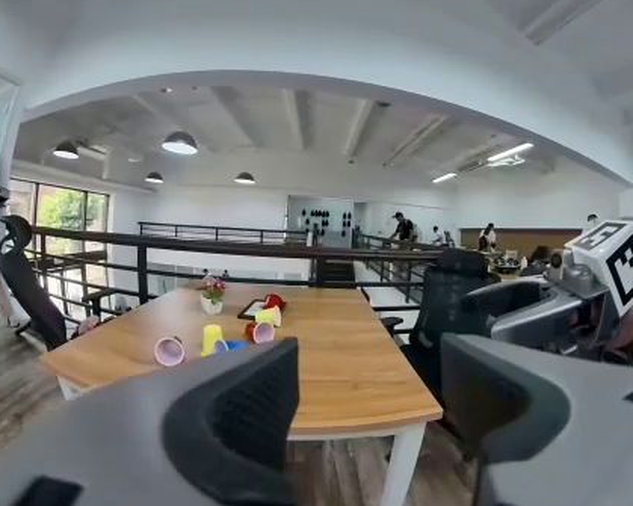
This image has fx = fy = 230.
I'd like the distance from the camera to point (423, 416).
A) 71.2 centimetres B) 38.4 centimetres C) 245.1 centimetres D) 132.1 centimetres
B) 38.4 centimetres
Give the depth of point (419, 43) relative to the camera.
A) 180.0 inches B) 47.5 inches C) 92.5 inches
B) 47.5 inches
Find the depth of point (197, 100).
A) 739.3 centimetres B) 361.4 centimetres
B) 361.4 centimetres
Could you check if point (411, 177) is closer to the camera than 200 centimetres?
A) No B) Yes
A) No
